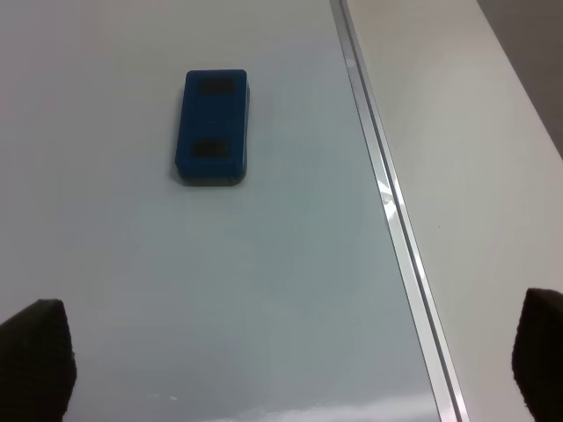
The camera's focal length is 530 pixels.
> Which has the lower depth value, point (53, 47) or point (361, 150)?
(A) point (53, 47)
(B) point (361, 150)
B
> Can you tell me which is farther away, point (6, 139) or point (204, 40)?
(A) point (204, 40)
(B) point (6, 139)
A
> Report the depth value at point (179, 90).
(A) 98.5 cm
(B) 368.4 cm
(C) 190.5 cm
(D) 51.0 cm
D
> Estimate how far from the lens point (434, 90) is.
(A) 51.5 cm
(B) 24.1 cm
A
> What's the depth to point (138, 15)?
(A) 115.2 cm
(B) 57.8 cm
B
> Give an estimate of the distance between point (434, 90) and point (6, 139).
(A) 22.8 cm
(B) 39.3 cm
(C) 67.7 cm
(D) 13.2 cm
B
